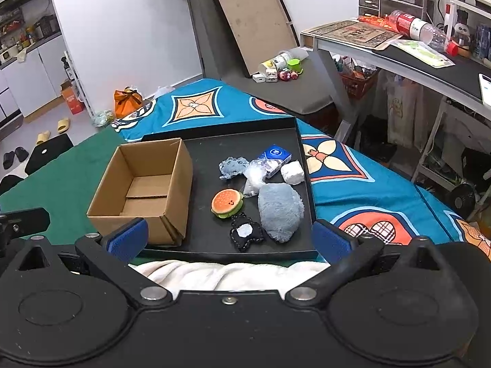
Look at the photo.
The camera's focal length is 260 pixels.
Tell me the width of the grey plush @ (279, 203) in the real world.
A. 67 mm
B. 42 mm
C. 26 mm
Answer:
A.
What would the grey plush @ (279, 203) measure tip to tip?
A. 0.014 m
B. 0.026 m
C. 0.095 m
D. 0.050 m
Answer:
C.
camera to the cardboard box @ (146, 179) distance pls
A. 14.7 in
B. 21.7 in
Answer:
B.
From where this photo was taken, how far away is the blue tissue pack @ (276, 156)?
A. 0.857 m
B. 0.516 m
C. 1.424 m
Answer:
B.
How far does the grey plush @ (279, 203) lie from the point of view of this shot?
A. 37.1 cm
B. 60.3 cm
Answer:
A.
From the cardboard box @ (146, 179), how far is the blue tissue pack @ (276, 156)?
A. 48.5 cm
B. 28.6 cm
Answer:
B.
